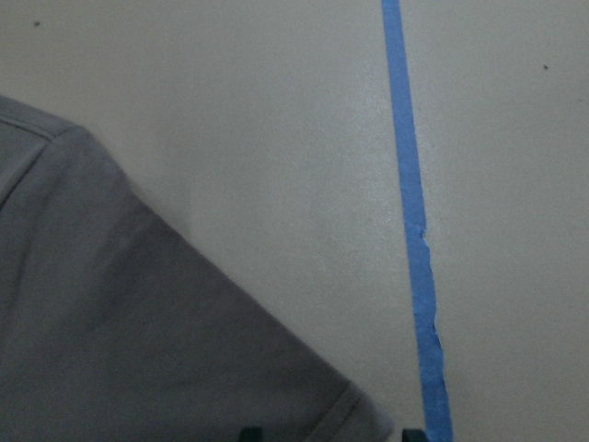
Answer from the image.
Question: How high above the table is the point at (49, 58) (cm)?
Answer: roughly 0.0 cm

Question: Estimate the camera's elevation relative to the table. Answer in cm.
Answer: roughly 18.6 cm

